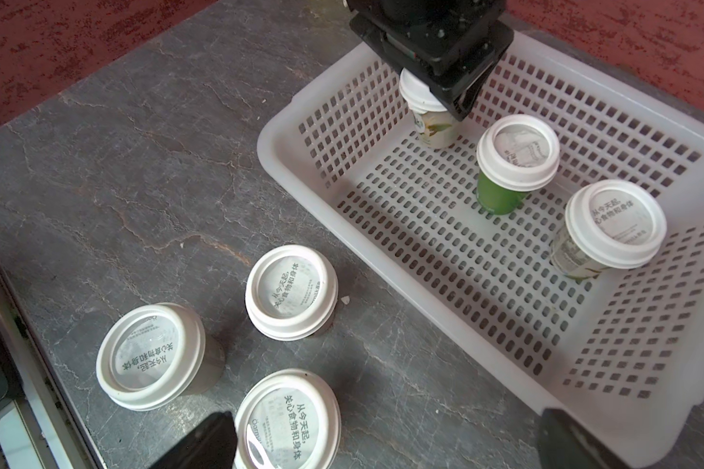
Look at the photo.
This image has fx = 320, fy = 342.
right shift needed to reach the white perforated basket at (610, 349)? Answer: Yes.
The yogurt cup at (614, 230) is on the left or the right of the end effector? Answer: Right, I think.
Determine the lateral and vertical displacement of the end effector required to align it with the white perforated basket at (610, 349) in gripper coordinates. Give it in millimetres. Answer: Go 179 millimetres to the right and 94 millimetres down.
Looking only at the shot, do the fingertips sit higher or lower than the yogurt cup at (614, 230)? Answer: In the shot, the fingertips appear lower than the yogurt cup at (614, 230).
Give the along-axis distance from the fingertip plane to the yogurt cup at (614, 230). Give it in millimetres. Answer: 185 millimetres ahead.
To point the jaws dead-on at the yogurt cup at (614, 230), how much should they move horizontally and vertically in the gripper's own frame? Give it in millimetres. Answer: To line the gripper up with the yogurt cup at (614, 230) in its own frame, it should move 191 millimetres to the right and 22 millimetres down.
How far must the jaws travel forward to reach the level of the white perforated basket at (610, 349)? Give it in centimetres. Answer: Looks like 13.3 centimetres.
